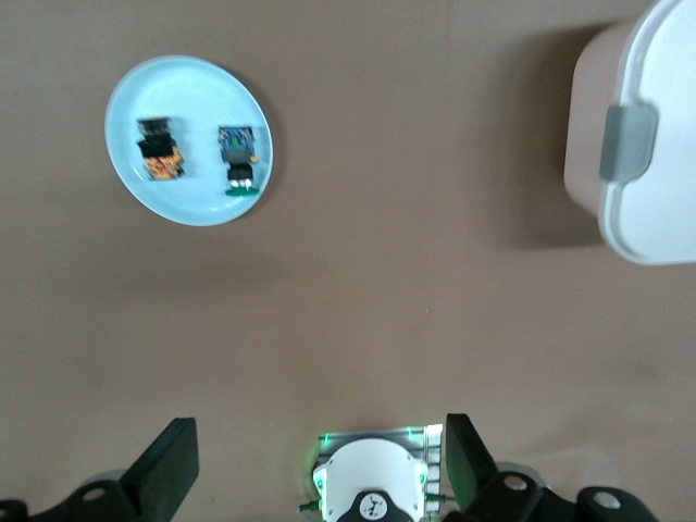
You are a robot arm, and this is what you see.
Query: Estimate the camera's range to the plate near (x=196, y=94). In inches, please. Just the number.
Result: 18.4
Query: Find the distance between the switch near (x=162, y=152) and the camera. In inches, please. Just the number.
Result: 18.4
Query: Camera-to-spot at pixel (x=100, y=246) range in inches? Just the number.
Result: 21.1
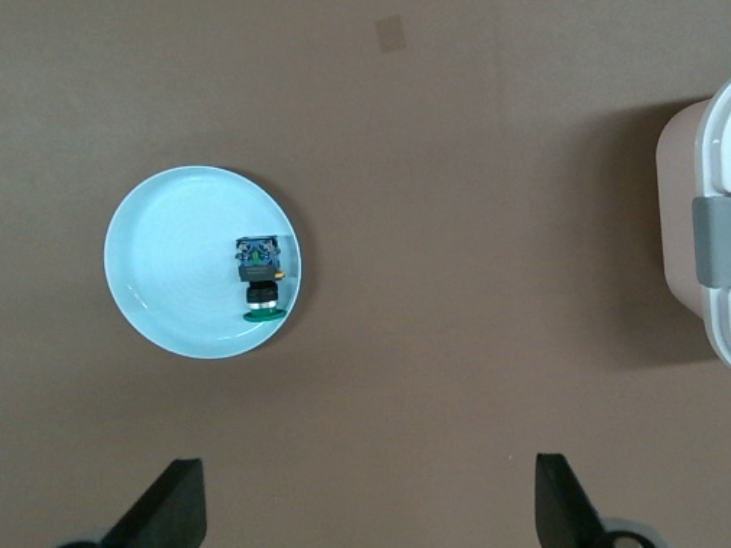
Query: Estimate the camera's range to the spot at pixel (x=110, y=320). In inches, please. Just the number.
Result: 22.6
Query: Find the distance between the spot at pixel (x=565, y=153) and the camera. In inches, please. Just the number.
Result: 20.0
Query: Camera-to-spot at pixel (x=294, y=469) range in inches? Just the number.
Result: 23.4
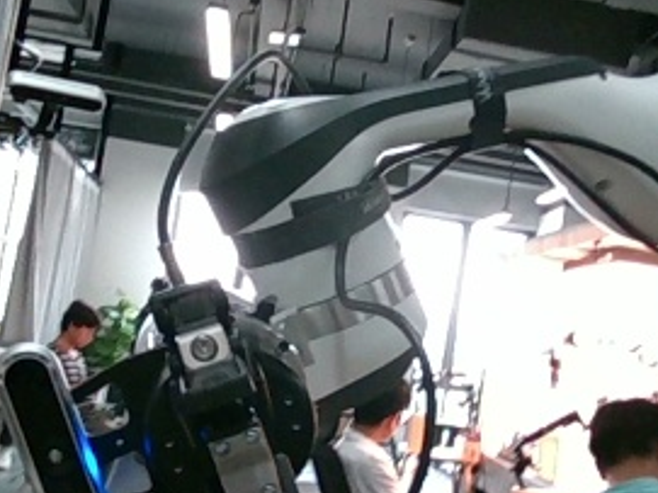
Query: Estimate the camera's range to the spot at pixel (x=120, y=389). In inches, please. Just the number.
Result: 14.8
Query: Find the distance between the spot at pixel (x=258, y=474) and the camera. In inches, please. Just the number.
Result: 14.2
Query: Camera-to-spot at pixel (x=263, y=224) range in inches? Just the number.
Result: 20.2
